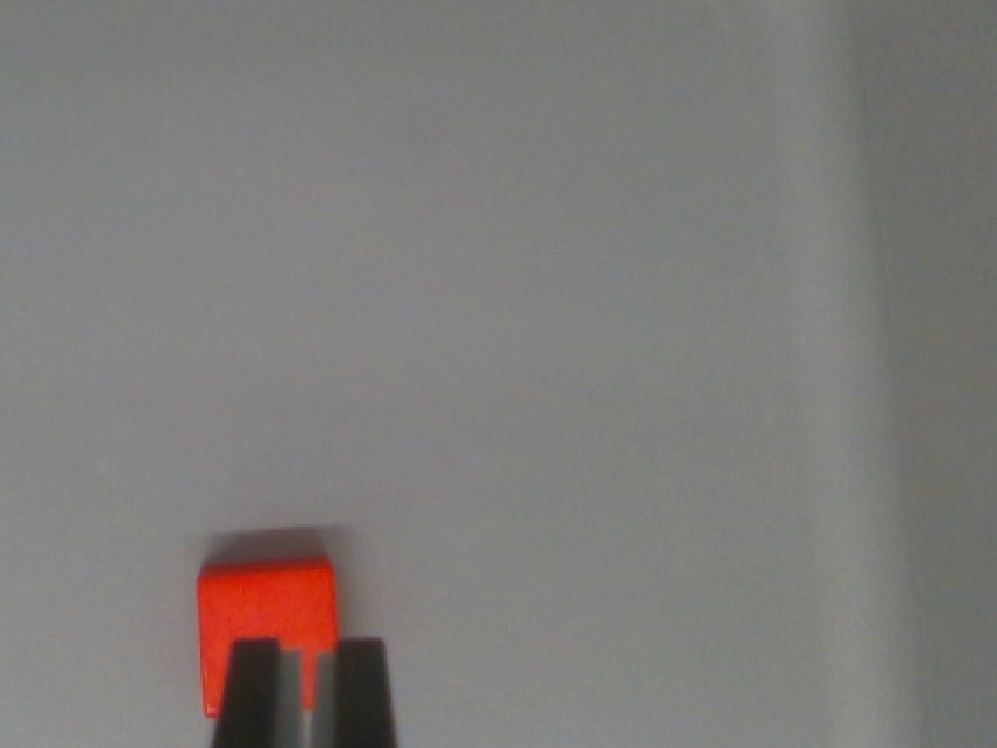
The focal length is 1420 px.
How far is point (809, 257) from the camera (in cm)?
49.4
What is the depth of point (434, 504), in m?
0.484
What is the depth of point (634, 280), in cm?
49.2
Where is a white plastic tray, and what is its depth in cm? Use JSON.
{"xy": [429, 101], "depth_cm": 49.3}
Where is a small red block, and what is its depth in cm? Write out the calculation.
Location: (280, 602)
Opposite edges: (201, 641), (336, 631)
Span in pixels = √((336 − 201)² + (641 − 631)²) = 135 px
Real span ≈ 4.3 cm
Distance = focal length × real span ÷ span in pixels = 1420 × 4.3 ÷ 135 = 45.2 cm
